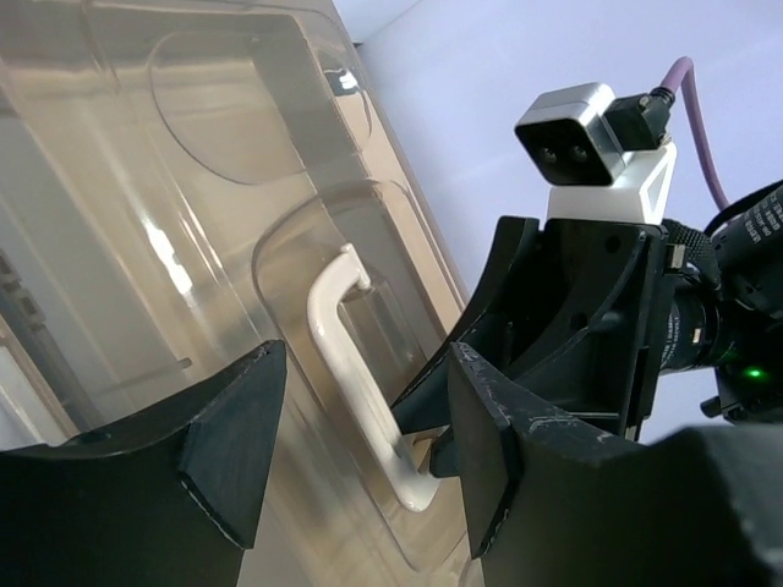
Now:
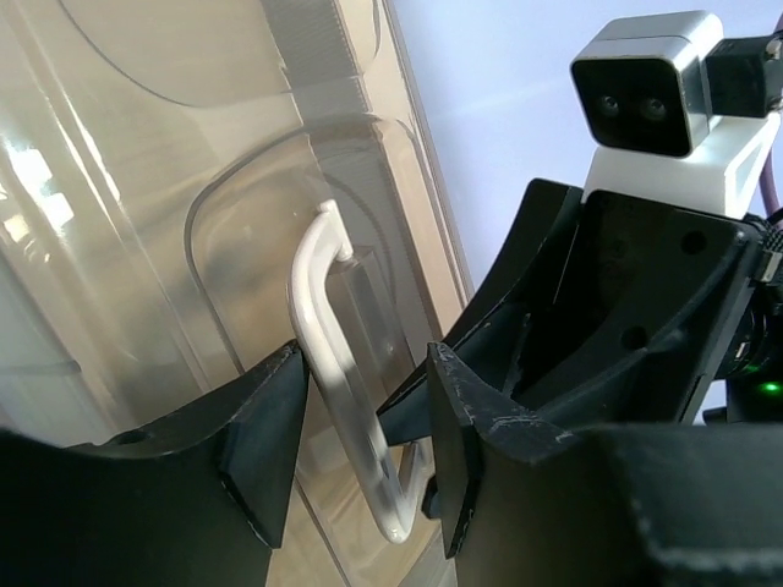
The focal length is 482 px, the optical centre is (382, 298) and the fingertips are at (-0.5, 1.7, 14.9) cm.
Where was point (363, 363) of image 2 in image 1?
[385, 368]
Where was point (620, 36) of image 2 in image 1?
[544, 105]
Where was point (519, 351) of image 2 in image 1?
[508, 353]
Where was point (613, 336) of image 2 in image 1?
[564, 323]
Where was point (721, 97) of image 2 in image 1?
[623, 139]
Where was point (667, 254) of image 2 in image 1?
[596, 256]
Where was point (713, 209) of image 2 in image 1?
[635, 220]
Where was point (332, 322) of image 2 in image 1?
[343, 334]
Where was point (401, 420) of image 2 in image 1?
[413, 411]
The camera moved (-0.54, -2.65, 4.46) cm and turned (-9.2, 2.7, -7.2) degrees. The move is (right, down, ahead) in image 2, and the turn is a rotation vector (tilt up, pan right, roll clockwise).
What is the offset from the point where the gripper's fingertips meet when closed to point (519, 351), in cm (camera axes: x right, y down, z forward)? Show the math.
In image 1: (508, 353)
Lens distortion: small
With the camera's turn undone = (508, 353) rotated by (9.2, -2.7, 7.2) degrees = (480, 289)
Disparity in y = 289 - 351 = -62 px
Pixels from centre = 289 - 298 = -9 px
Depth = (focal length × move down - pixels from centre × move ahead) / disparity = (482 × (-2.65) - (-9) × 4.46) / (-62) = (-1277.3 - (-40.14)) / (-62) = -1237.16 / (-62) = 20.0 cm
Right of the camera = (x - centre x) × depth / focal length = (519 - 382) × 20.0 / 482 = 5.7 cm
Down from the camera = (y - centre y) × depth / focal length = (351 - 298) × 20.0 / 482 = 2.2 cm
From the fingertips = (right, down, depth) - fingertips = (5.7, 2.2, 20.0) - (-0.5, 1.7, 14.9) = (6.2, 0.5, 5.1) cm
If I closed now, would that point be between the fingertips? no
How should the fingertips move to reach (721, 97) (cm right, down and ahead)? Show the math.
In image 1: (623, 139)
Lens distortion: small
With the camera's turn undone = (623, 139) rotated by (9.2, -2.7, 7.2) degrees = (633, 85)
Disparity in x = 633 - 721 = -88 px
Pixels from centre = 633 - 382 = 251 px
Depth = (focal length × move right - pixels from centre × move ahead) / disparity = (482 × (-0.54) - 251 × 4.46) / (-88) = (-260.28 - 1119.46) / (-88) = -1379.74 / (-88) = 15.7 cm
Right of the camera ≈ 11.2 cm
Down from the camera ≈ -6.6 cm
From the fingertips = (right, down, depth) - fingertips = (11.2, -6.6, 15.7) - (-0.5, 1.7, 14.9) = (11.7, -8.3, 0.8) cm
If I closed now, would that point be between the fingertips? no
